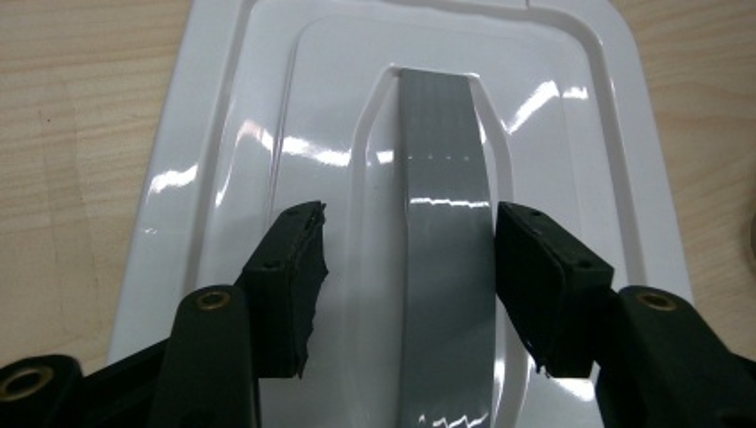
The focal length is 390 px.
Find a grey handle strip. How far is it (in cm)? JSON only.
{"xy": [450, 298], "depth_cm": 9.4}
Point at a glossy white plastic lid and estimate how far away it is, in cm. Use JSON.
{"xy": [277, 138], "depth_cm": 13.4}
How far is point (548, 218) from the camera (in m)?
0.09
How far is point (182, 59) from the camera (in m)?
0.13
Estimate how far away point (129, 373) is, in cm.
6.1
